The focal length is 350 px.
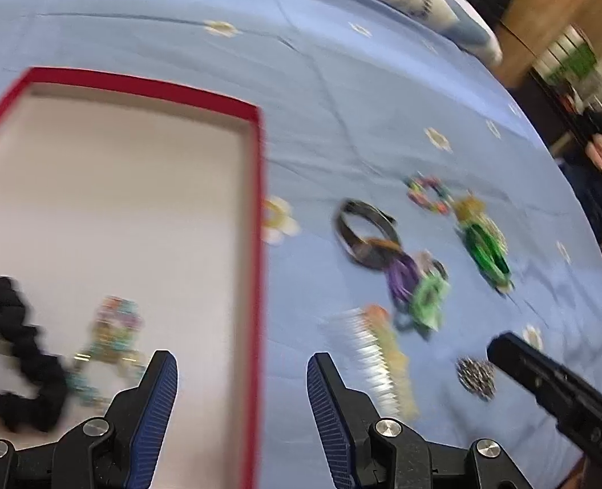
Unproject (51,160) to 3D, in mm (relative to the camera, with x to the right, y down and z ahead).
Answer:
(-174, -65, 199)

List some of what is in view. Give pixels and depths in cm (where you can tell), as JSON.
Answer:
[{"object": "black scrunchie", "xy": [1, 353], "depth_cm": 12.5}, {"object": "red-rimmed box", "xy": [254, 250], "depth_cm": 21.5}, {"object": "colourful beaded bracelet", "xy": [113, 330]}]

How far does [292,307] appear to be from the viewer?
0.224 m

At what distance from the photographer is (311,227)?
269mm

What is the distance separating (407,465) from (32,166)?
0.877 feet

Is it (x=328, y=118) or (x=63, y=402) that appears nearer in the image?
(x=63, y=402)

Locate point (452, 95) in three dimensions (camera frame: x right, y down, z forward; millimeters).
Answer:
(324, -308, 637)

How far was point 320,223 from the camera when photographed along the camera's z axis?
0.276 metres

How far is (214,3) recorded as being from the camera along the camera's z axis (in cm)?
42.9

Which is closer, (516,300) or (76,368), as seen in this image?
(76,368)

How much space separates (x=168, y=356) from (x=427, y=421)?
19.8cm

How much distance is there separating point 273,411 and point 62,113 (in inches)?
10.78

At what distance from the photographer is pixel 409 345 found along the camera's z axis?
0.250m

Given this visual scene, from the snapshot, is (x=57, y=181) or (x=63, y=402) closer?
(x=63, y=402)

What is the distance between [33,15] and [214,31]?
241mm

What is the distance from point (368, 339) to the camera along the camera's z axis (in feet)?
0.773

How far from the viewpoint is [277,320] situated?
212mm

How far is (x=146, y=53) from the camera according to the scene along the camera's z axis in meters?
0.306
